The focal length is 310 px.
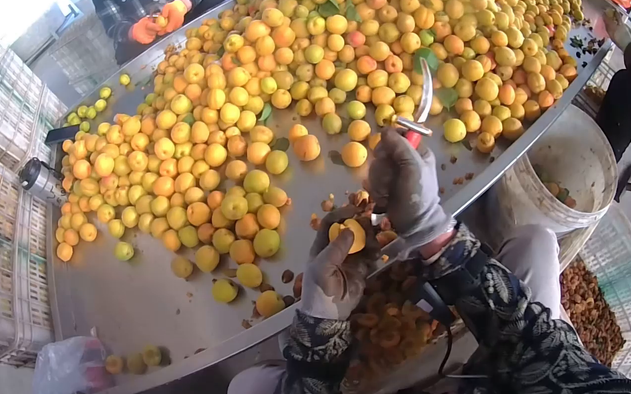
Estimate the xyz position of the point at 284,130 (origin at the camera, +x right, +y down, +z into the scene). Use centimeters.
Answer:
(-6.8, -14.5, 65.7)

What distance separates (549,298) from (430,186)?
0.938 ft

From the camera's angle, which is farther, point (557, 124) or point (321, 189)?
point (557, 124)

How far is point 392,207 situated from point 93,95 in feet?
3.64

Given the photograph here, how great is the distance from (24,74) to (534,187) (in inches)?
67.97

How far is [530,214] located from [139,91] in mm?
1257

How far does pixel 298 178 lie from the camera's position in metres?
0.62

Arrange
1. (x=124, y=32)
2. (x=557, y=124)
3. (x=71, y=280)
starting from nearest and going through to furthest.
(x=71, y=280) → (x=557, y=124) → (x=124, y=32)

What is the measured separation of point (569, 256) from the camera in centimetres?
51.9

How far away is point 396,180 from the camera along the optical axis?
0.33 m

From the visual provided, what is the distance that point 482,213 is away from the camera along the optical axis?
85.2 centimetres

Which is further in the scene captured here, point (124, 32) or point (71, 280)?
point (124, 32)

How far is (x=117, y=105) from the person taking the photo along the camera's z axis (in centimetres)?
89.8

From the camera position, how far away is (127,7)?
2.805ft

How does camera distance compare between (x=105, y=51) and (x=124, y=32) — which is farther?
(x=105, y=51)

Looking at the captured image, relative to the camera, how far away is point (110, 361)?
44.2 centimetres

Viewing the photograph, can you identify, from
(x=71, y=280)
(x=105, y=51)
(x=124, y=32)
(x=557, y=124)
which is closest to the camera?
(x=71, y=280)

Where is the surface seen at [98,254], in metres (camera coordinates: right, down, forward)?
(-0.525, 0.149, 0.603)

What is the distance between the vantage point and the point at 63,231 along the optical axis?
23.55 inches

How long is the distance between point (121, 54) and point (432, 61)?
1.12m

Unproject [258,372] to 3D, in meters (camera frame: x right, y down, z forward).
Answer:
(-0.075, 0.251, 0.377)

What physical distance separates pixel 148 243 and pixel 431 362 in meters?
0.81

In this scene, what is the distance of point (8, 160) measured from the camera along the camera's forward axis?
610mm
